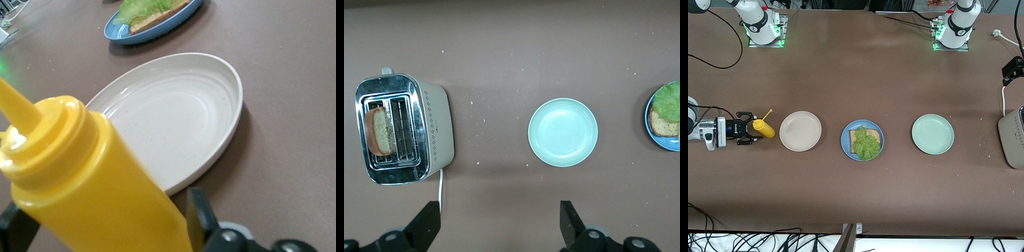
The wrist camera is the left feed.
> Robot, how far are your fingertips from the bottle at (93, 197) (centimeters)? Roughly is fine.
Roughly 6 cm.
